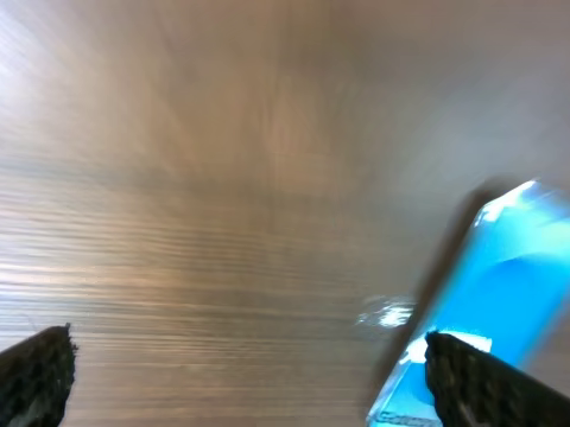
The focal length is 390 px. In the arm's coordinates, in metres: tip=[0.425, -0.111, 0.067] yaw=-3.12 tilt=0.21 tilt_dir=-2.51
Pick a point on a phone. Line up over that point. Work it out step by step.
Phone: at (537, 241)
Where the gripper would land: (225, 239)
Gap right in the picture ≈ 0.150 m
Gap up in the picture ≈ -0.008 m
Picture right, in the arm's axes = (cos(yaw), sin(yaw)) = (cos(-3.12), sin(-3.12)) = (-1.000, -0.022)
Picture up, in the arm's axes = (-sin(yaw), cos(yaw)) = (0.022, -1.000)
Move = gap right × picture right + gap up × picture up = 0.150 × (-1.000, -0.022) + (-0.008) × (0.022, -1.000) = (-0.150, 0.005) m
Goal = tip + move = (0.425, -0.111) + (-0.150, 0.005) = (0.275, -0.106) m
Length of the move = √((-0.150)² + 0.005²) = 0.150 m
Already lined up (within 0.02 m)? 0.150 ≥ 0.02, so no
